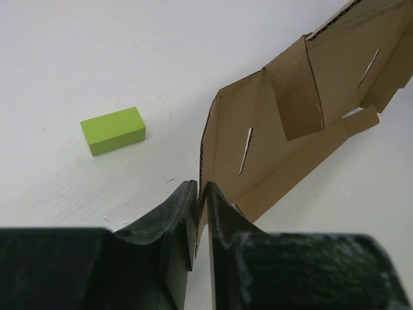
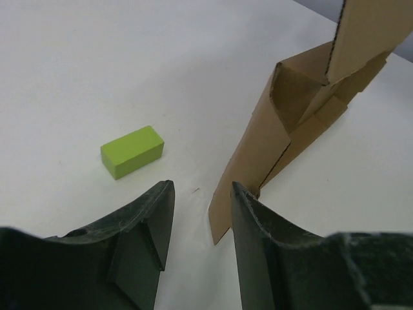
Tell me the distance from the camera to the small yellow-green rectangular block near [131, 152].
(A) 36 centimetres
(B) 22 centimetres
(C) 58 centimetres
B
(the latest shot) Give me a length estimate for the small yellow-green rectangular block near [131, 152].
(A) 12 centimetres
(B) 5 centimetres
B
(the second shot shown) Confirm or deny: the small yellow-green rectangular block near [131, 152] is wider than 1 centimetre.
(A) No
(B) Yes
B
